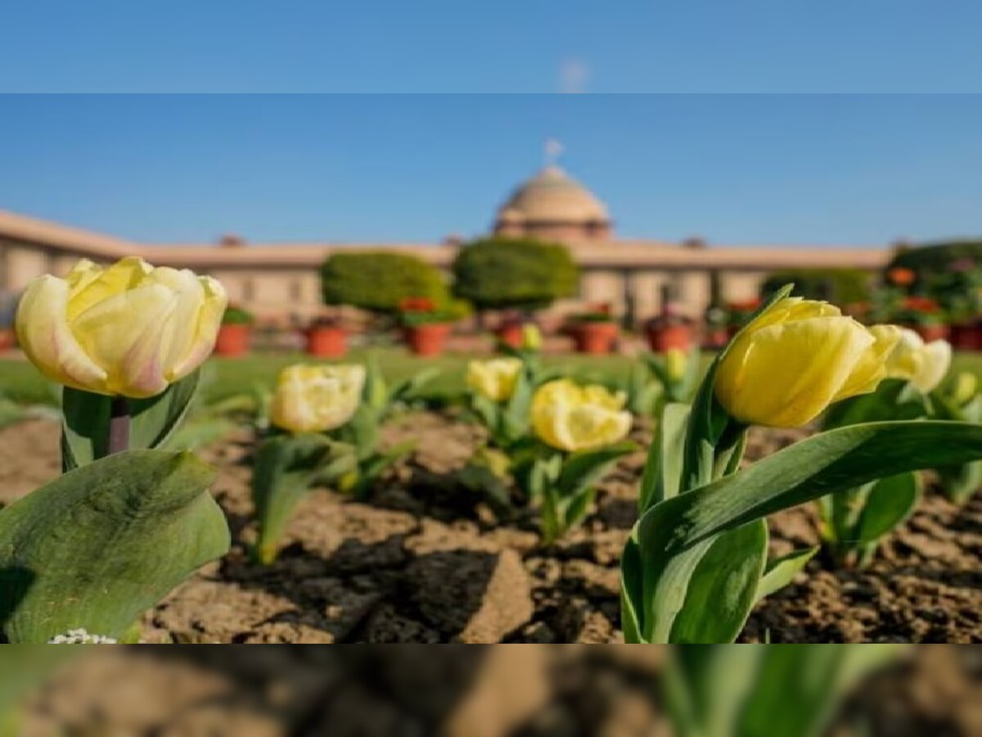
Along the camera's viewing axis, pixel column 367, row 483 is 22.7 in out.
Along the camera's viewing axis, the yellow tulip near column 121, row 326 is 16.7 in out.
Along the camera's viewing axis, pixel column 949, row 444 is 16.3 in out.
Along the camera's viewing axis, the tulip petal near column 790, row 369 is 16.8 in out.
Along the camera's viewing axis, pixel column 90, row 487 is 16.5 in out.
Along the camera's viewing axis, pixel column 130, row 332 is 16.7 in out.
